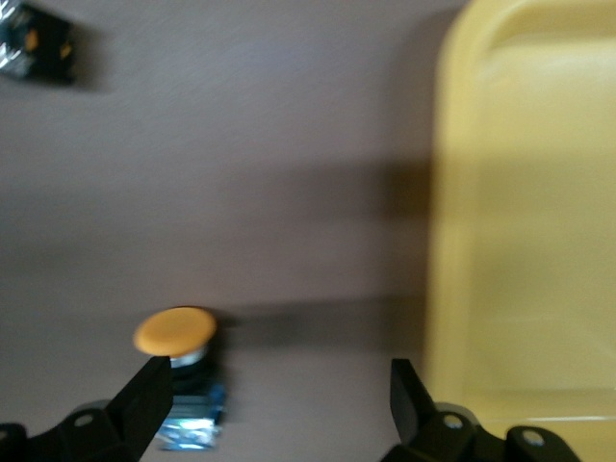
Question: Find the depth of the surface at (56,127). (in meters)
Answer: 0.190 m

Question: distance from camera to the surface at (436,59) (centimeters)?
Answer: 17.7 cm

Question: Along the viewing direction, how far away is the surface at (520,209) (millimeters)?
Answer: 196 mm

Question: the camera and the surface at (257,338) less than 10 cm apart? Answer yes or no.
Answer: no

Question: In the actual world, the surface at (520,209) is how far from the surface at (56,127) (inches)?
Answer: 9.7 in

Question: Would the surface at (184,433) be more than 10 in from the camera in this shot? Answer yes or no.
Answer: no

